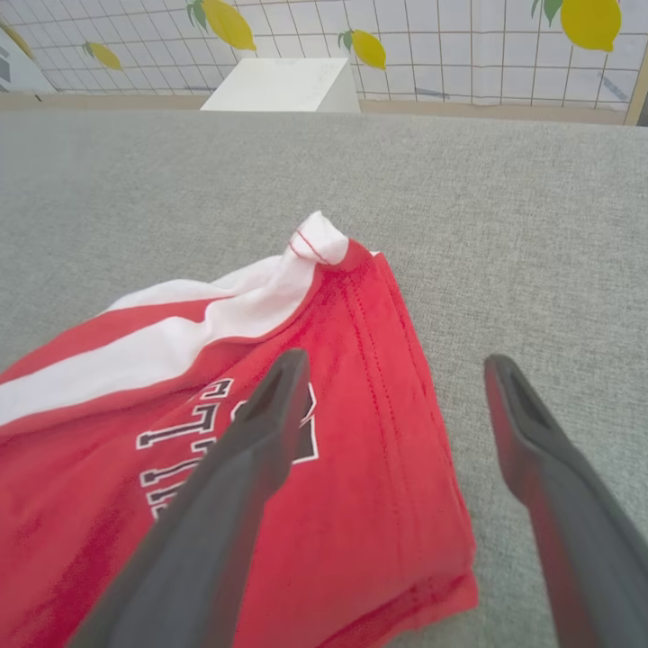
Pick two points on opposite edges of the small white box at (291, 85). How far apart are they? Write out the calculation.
Actual span ≈ 24.0 cm
Edges: (220, 85), (355, 85)
Span in the image = 355 − 220 = 135 px
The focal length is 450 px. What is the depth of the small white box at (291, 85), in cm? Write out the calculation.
Depth = focal length × actual span ÷ span in the image = 450 × 24.0 ÷ 135 = 80.0 cm
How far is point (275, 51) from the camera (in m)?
0.786
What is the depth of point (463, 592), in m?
0.124
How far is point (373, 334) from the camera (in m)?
0.175
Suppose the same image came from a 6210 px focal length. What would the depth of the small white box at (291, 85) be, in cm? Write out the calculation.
Depth = focal length × actual span ÷ span in the image = 6210 × 24.0 ÷ 135 = 1104.0 cm
